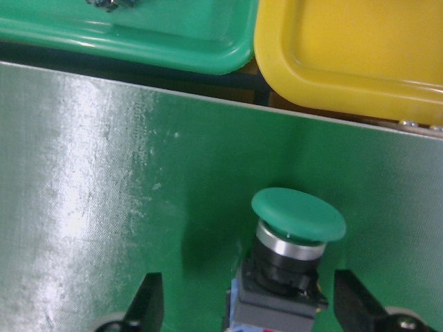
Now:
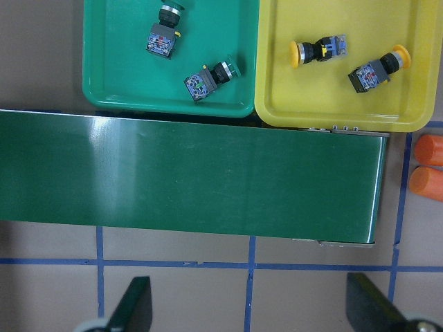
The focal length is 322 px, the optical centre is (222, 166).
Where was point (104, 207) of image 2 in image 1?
out of view
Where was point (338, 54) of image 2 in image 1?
out of view
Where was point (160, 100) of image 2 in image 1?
[26, 14]
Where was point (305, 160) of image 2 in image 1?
[379, 214]
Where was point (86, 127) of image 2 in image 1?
out of view
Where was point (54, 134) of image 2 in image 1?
out of view
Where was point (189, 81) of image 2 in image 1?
out of view
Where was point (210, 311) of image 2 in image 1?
out of view
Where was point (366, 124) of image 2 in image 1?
out of view
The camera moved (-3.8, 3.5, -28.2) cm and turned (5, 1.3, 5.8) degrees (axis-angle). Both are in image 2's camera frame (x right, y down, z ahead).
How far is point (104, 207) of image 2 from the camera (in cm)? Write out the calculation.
In image 1: out of view, so can't triangulate
Estimated depth ≈ 43.5 cm
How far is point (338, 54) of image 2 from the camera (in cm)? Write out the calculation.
In image 1: out of view, so can't triangulate
Estimated depth ≈ 44.9 cm
